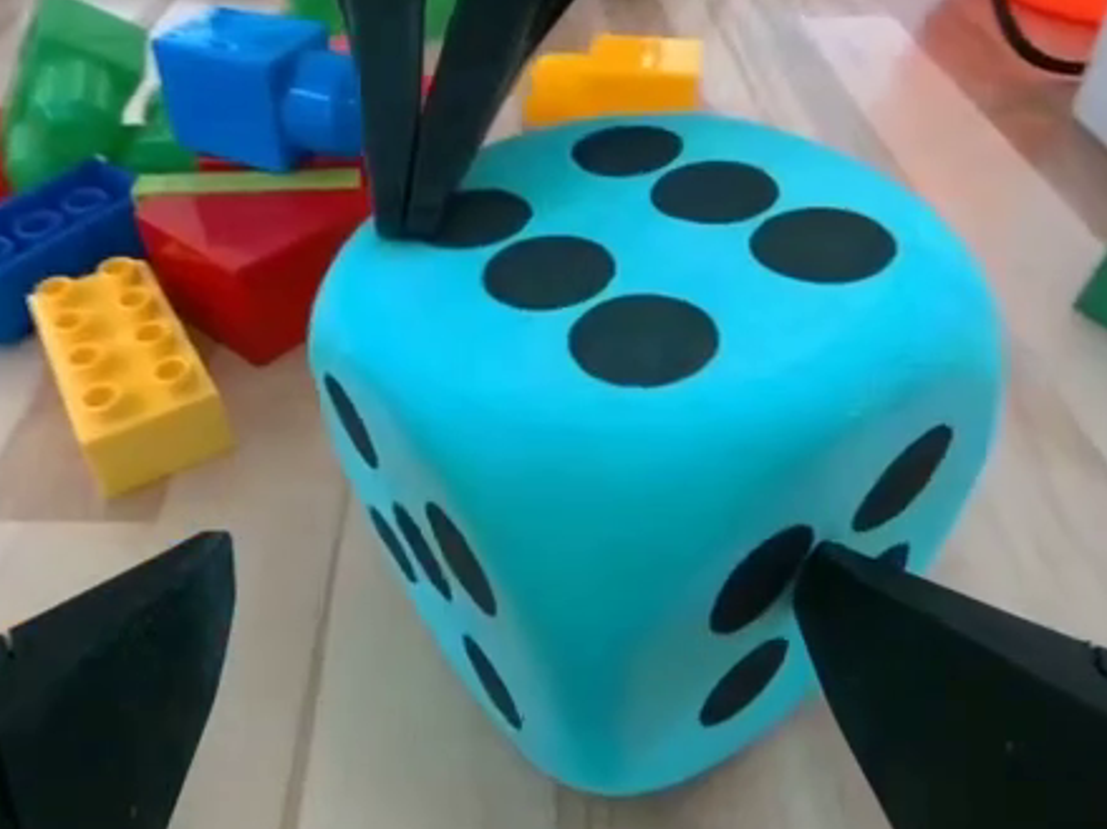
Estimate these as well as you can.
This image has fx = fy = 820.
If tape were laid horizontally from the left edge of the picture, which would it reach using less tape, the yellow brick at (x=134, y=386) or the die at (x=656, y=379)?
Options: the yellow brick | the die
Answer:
the yellow brick
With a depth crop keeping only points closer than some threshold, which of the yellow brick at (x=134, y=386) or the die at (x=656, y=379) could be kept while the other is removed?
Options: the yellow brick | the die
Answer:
the die
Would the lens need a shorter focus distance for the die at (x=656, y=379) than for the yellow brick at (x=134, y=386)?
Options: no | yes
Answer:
yes
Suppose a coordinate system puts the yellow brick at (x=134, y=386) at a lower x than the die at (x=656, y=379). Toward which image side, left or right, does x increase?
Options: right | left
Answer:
right
